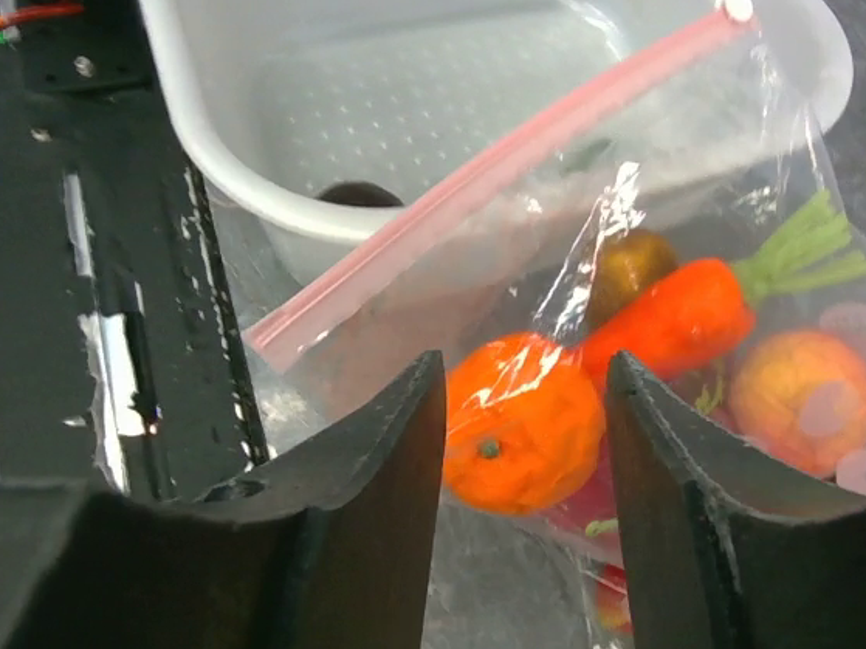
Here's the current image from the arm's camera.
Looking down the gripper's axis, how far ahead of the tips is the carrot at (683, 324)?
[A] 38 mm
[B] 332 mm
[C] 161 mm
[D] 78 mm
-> [D]
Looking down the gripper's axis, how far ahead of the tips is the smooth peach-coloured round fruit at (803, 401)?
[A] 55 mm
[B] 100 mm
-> [A]
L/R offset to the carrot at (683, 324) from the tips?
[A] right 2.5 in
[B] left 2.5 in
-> [A]
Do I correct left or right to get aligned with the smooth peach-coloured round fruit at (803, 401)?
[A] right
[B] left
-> [A]
